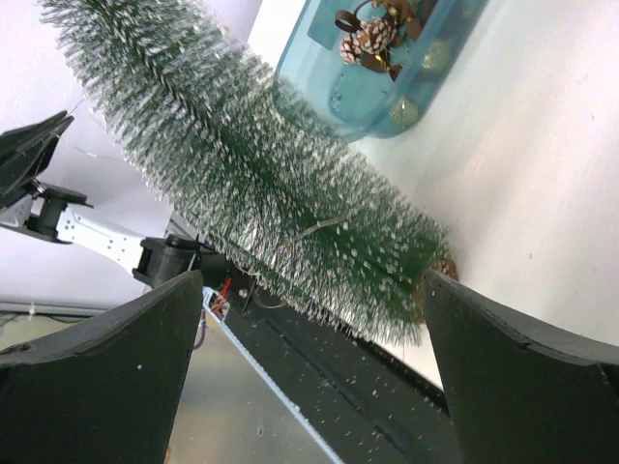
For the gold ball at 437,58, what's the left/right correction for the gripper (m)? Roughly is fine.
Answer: 0.14 m to the right
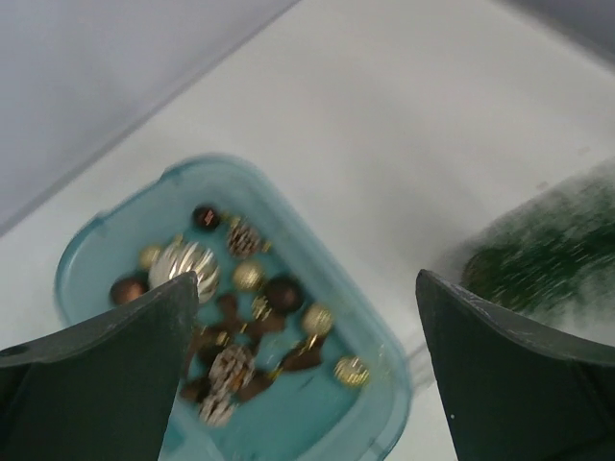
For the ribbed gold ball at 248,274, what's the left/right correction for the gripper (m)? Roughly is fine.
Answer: 0.07 m to the left
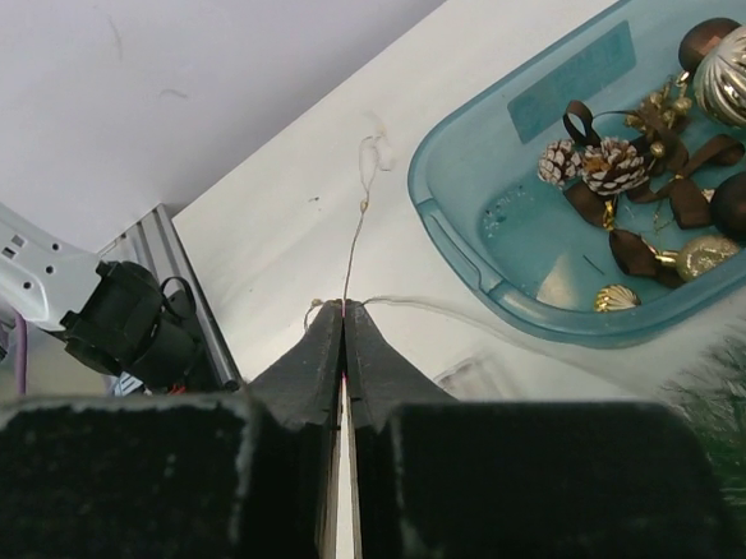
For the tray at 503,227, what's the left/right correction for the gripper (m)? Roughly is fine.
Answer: 0.14 m to the right
